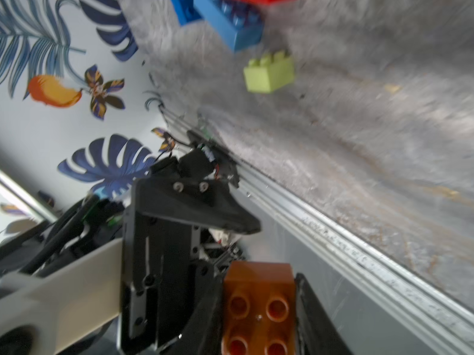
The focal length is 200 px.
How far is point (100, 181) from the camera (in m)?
0.59
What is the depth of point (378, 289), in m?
0.24
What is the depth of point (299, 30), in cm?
15.4
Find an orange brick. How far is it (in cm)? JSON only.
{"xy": [258, 284], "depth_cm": 8.1}
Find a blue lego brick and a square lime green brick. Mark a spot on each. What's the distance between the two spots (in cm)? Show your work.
Blue lego brick: at (235, 18), depth ≈ 16.2 cm
Square lime green brick: at (268, 73), depth ≈ 16.9 cm
Difference across the image ≈ 4.7 cm
Depth difference = 16.9 - 16.2 = 0.7 cm
Straight-line distance = √(difference across the image² + depth difference²) = √(4.7² + 0.7²) = 4.8 cm
